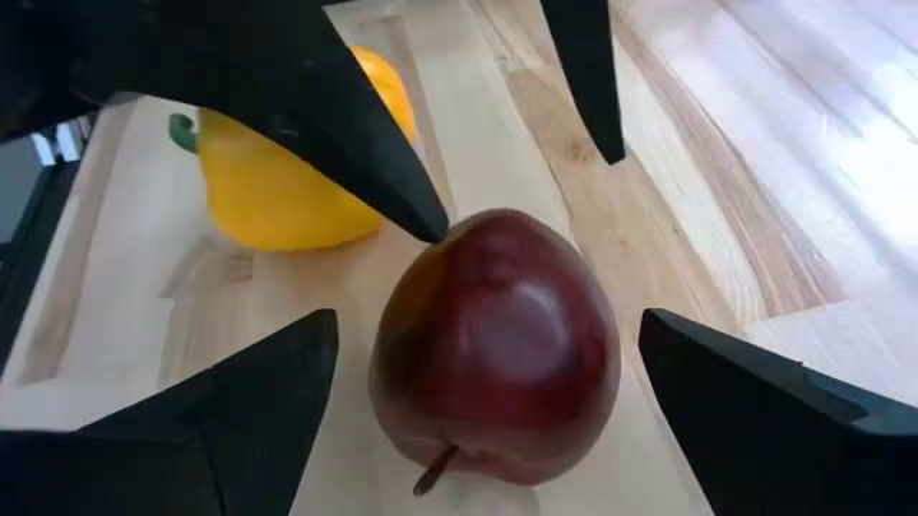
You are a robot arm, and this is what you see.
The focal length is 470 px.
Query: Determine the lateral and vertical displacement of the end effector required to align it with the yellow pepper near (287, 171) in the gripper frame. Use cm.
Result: left 6.5 cm, then up 2.8 cm
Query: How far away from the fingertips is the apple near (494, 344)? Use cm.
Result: ~1.0 cm
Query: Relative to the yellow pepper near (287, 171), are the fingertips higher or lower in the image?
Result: lower
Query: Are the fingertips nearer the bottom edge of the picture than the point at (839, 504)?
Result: no
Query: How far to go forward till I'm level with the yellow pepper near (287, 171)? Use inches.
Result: ~2.2 in
